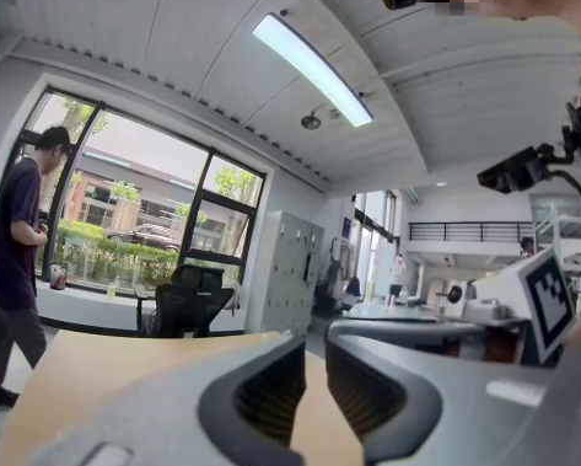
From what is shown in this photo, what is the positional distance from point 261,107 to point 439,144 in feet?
7.111

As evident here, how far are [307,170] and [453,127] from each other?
87.55 inches

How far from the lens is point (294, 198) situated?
3047 millimetres

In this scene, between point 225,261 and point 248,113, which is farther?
point 225,261

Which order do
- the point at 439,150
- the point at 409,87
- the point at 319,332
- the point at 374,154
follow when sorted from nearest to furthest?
1. the point at 409,87
2. the point at 439,150
3. the point at 374,154
4. the point at 319,332

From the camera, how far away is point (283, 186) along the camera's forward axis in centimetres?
291.3

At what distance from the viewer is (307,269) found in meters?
2.588

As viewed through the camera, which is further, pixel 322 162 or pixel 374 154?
pixel 322 162

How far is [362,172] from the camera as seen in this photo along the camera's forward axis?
9.346 feet

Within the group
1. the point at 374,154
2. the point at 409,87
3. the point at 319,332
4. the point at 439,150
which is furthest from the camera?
the point at 319,332

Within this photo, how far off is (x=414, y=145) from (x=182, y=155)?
2857 mm

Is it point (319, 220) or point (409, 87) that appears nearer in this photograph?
point (409, 87)

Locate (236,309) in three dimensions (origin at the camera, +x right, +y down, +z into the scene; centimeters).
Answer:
(-75.7, 103.8, 236.1)

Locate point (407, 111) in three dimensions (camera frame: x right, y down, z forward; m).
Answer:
(1.122, -1.234, 1.428)

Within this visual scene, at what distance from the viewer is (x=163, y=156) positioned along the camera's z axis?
208.8cm

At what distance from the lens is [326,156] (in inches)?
105.01

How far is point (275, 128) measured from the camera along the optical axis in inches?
89.74

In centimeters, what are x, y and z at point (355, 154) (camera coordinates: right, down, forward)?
(91.8, -114.7, 243.6)

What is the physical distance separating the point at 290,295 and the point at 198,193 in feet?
6.087

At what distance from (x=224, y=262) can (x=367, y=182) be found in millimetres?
2534

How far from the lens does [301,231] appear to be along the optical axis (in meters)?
2.551

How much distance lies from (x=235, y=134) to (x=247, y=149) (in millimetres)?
286

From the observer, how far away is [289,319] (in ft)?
7.776
